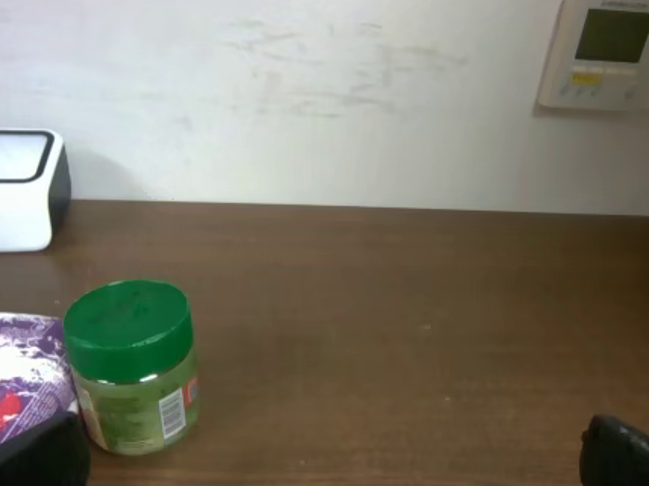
need width of the green-capped jar at pixel (129, 320)
No need to be exact.
Answer: 63 millimeters
how big is the green-capped jar at pixel (129, 320) lengthwise
No need to be exact.
Answer: 101 millimeters
Quick one: depth of the green-capped jar at pixel (129, 320)? No need to be exact.
Answer: 265 millimeters
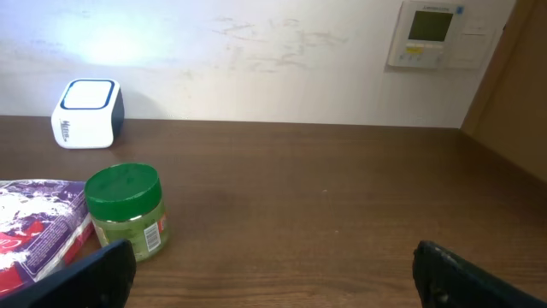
how big is the green container at pixel (126, 206) lengthwise
No need to be exact.
Answer: 98 millimeters
Quick one: depth of the green container at pixel (126, 206)? No need to be exact.
Answer: 247 millimeters
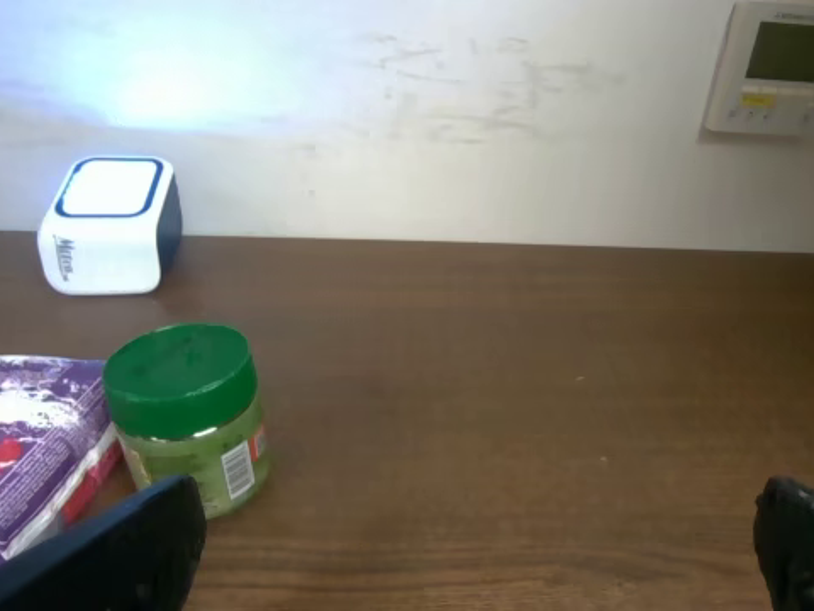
Quick one: depth of the green container at pixel (182, 396)? No need to be exact.
Answer: 245 millimeters
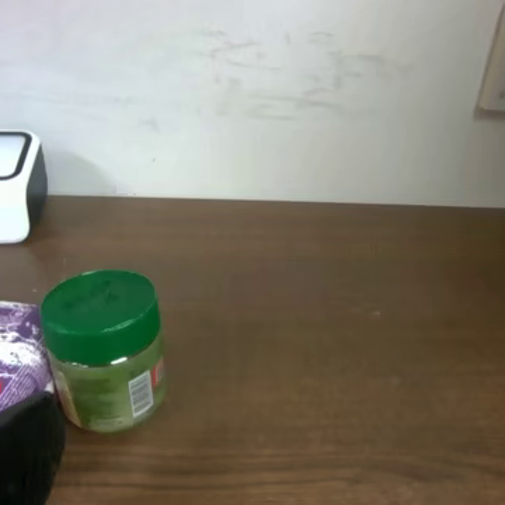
Quick one: depth of the green-capped jar at pixel (101, 307)? No need to be exact.
Answer: 266 millimeters
